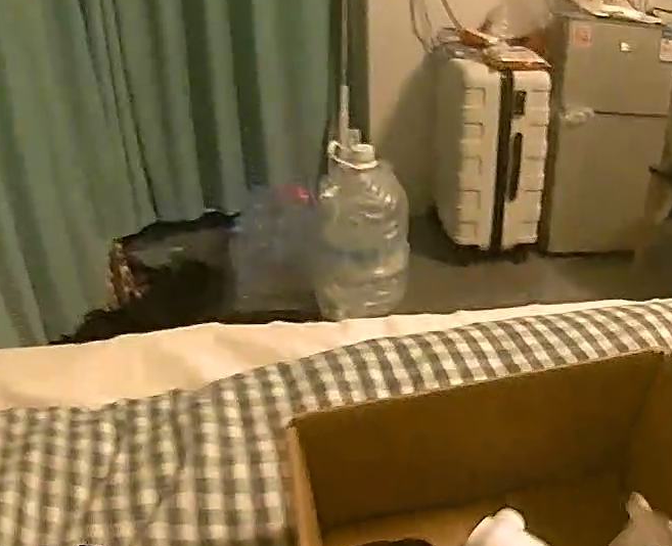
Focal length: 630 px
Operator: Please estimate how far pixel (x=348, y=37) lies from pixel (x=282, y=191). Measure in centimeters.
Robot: It comes to 59.9 centimeters.
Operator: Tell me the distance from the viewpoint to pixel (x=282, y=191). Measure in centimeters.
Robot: I'd estimate 217.6 centimeters.
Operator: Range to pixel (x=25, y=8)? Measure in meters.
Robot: It's roughly 1.427 meters from the lens.
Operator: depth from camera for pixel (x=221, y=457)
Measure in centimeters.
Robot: Looks like 40.8 centimeters.
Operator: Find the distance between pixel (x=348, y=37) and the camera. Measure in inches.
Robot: Around 83.6 inches.
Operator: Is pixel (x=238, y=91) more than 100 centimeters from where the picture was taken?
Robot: Yes
